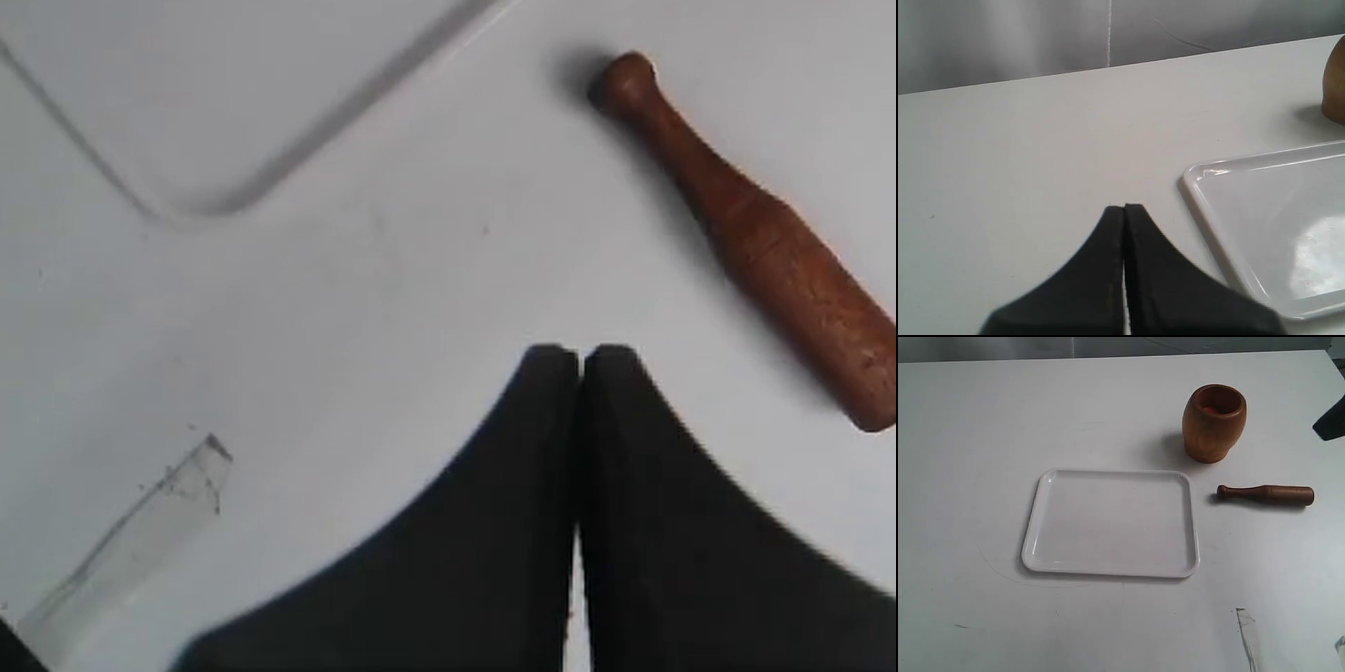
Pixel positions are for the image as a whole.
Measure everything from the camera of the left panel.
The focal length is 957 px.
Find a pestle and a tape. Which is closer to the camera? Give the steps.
Pestle: pixel (764, 242), depth ≈ 29.6 cm
Tape: pixel (131, 544), depth ≈ 32.6 cm
Compare the depths: 29.6 < 32.6
Answer: pestle
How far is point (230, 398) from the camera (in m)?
0.33
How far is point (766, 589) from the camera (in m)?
0.06
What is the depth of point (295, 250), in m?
0.33
